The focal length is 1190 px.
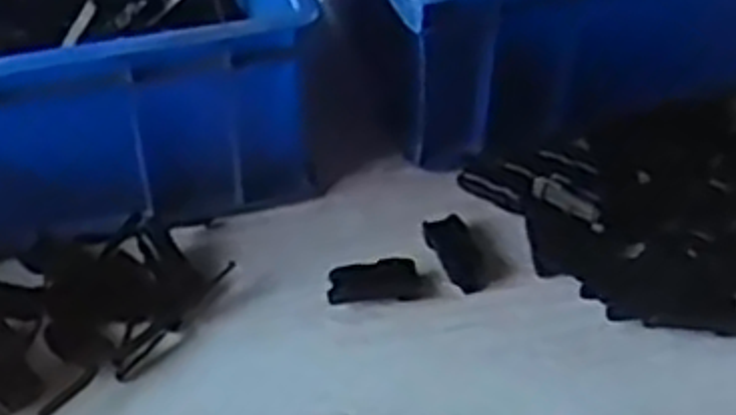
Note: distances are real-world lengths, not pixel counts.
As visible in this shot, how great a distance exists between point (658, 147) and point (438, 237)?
14.9 centimetres

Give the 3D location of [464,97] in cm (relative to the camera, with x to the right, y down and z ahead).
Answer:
(5.4, -6.1, 66.9)

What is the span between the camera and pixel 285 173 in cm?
66.6

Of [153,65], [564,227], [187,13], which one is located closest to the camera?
[153,65]

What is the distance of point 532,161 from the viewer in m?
0.70

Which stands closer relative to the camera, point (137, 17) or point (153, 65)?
point (153, 65)

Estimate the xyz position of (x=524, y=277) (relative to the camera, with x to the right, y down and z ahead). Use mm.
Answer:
(84, 38, 642)

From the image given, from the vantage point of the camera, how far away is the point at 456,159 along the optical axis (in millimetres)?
692

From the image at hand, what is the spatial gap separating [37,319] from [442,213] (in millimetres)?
224

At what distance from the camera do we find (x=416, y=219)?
2.186ft

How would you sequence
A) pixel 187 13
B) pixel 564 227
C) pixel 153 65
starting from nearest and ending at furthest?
pixel 153 65
pixel 564 227
pixel 187 13

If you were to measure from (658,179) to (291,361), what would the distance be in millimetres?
241

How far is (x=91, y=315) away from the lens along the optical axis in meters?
0.61

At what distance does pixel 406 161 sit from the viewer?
69.7cm

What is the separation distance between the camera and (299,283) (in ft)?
2.09

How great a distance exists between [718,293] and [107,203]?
1.081 ft

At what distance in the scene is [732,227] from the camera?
66.2 cm

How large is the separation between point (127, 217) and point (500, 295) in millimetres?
205

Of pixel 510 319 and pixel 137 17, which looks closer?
pixel 510 319

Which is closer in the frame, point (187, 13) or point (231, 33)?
point (231, 33)

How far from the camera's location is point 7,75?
1.843 feet

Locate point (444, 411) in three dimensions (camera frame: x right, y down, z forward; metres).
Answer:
(0.037, 0.100, 0.581)

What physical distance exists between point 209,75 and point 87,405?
0.17 meters
